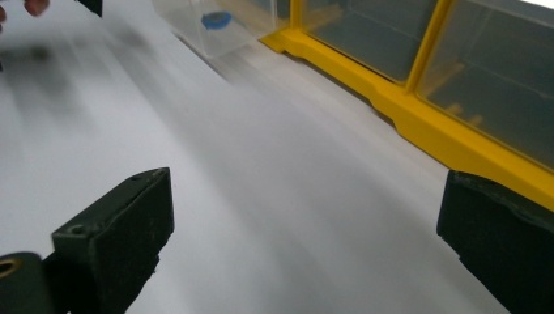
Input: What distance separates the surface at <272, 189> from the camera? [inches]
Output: 7.0in
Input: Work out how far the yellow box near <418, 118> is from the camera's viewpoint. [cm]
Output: 18.5cm
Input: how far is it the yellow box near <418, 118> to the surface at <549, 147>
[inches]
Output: 2.6in
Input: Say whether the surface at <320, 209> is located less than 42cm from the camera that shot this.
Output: yes
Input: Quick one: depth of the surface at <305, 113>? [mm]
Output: 223mm
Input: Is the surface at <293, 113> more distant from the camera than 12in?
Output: no
